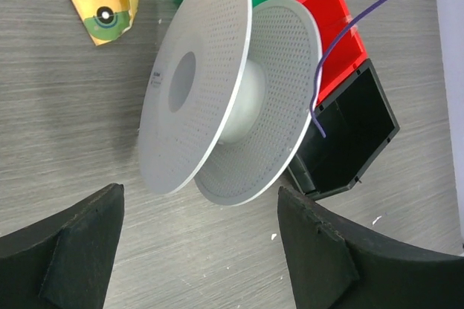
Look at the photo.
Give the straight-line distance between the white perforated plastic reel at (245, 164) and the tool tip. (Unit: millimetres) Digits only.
131
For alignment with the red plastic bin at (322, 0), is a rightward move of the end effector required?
Yep
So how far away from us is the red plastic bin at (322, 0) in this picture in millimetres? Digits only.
424
